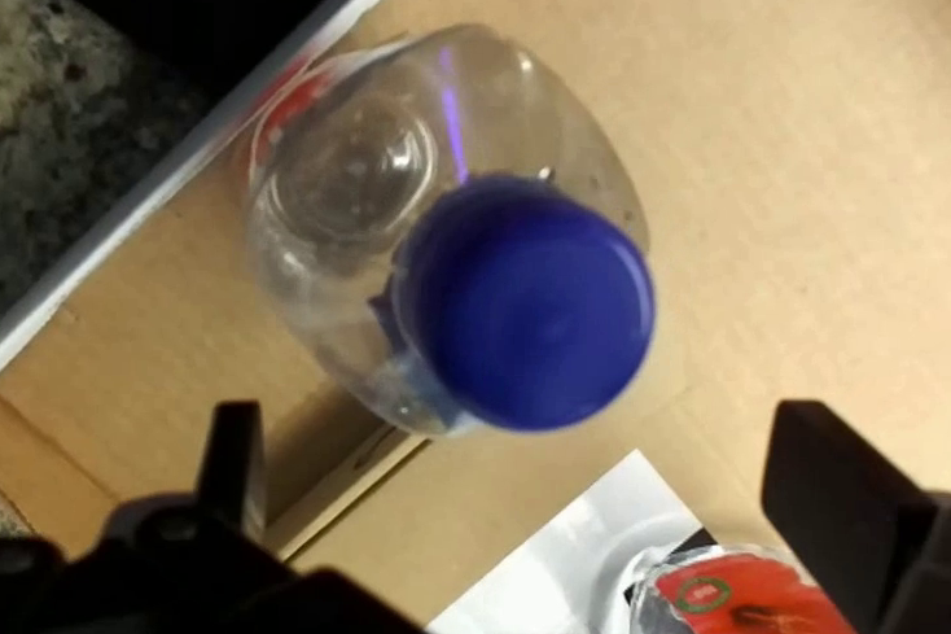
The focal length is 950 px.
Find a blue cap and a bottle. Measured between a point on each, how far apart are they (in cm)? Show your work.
Blue cap: at (525, 291), depth ≈ 11.4 cm
Bottle: at (450, 236), depth ≈ 11.8 cm
Difference in the image plane ≈ 1.1 cm
Depth difference = 11.8 − 11.4 = 0.4 cm
Straight-line distance = √(difference in the image plane² + depth difference²) = √(1.1² + 0.4²) = 1.2 cm
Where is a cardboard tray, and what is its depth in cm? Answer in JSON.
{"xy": [859, 55], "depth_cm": 29.6}
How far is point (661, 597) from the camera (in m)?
0.290
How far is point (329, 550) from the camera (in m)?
0.294
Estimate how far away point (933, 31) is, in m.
0.297
